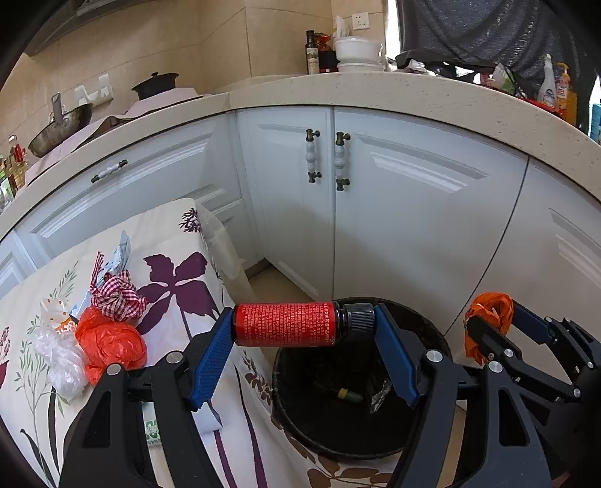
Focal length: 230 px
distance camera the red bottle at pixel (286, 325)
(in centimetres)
10.5 centimetres.
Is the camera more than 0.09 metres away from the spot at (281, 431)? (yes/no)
yes
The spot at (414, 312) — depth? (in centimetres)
Around 35.5 centimetres.
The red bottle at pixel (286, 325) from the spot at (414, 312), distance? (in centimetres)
~32.7 centimetres
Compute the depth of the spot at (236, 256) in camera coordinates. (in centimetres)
It's about 53.7 centimetres away.
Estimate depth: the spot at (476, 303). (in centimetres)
14.4 centimetres or so.
